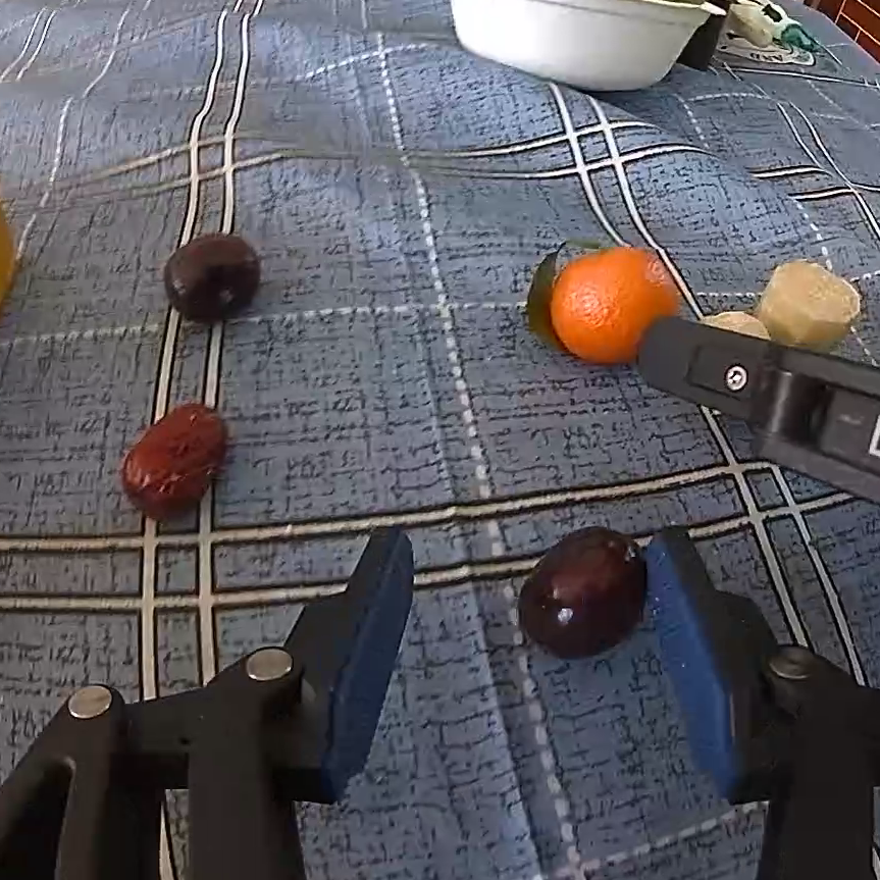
> Let me know the depth of the plum. Use a full sentence.
The distance between the camera and the plum comes out to 116 mm.
> Let me know the depth of the cloth. Use a full sentence.
The distance between the camera and the cloth comes out to 202 mm.
> Kindly provide the distance between the cloth seen at x=351, y=180 and the plum seen at x=581, y=606. Use a full sentence.
The plum lies at a distance from the cloth of about 158 mm.
> Does the plum fit in 60 mm of space side to side? Answer yes or no.
Yes.
